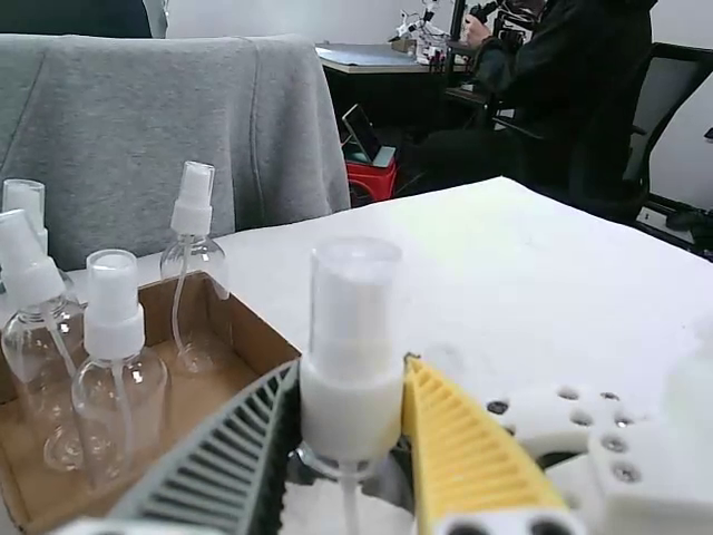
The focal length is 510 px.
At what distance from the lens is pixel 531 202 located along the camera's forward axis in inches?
25.56

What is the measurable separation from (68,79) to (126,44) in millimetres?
57

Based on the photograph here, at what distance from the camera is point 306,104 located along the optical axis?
0.542 meters

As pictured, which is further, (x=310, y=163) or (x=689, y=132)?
(x=689, y=132)

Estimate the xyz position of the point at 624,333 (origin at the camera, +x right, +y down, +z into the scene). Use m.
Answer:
(0.243, 0.063, 0.446)

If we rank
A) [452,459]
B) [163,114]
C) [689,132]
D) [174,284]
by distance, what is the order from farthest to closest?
[689,132]
[163,114]
[174,284]
[452,459]

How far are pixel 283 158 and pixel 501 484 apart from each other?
509 millimetres

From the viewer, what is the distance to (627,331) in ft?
1.475

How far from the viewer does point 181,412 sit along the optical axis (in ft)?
0.997

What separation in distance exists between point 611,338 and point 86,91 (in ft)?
1.609

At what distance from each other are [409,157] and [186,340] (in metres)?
1.405

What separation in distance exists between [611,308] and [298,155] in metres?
0.350

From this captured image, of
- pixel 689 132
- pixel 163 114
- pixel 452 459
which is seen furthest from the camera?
pixel 689 132

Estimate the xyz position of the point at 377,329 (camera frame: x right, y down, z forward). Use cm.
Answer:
(0.6, 1.4, 10.2)

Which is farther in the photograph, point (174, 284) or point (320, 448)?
point (174, 284)

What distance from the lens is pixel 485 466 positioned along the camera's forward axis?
0.085 metres

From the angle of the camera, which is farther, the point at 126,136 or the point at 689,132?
the point at 689,132

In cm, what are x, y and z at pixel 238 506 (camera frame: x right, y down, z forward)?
(-1.7, 3.8, 7.9)

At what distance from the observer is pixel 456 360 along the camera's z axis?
39.7 centimetres

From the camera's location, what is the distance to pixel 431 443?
0.304 feet

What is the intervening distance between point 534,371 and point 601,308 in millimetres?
130

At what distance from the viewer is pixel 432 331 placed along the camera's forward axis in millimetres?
422

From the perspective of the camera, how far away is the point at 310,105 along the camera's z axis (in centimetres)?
54.5
